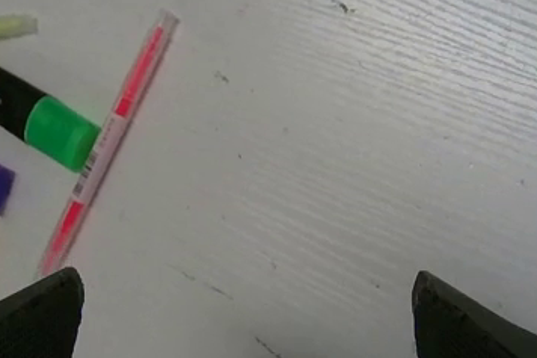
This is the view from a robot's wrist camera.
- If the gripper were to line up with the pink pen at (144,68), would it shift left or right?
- I'm going with left.
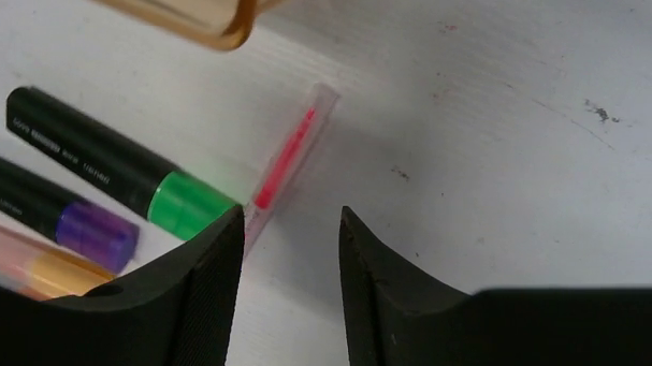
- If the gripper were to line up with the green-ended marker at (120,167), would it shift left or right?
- I'm going with left.
